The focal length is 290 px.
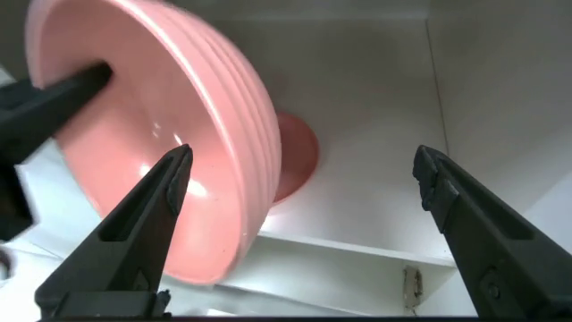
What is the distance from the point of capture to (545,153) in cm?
18.4

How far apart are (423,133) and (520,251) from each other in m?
0.332

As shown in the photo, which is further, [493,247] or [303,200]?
[303,200]

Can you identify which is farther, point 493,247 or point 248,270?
point 248,270

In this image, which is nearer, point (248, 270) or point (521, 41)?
point (521, 41)

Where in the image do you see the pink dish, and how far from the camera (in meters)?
[299, 154], 0.353 meters

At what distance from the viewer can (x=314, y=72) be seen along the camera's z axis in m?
0.474

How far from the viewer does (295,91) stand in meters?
0.454

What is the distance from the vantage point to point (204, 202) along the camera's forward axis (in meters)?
0.188

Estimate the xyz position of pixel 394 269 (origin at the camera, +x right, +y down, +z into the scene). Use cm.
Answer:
(20.3, 19.8, 53.5)

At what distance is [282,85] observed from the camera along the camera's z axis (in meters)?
0.466

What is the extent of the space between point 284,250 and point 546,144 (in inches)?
18.75

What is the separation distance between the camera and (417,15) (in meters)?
0.535

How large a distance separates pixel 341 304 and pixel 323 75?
0.401 m

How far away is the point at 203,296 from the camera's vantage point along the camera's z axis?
0.666 m

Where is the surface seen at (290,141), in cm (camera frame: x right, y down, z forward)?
(0.8, -2.5, 36.1)

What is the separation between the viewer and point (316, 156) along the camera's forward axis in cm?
35.2

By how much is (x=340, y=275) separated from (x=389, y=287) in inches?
3.42
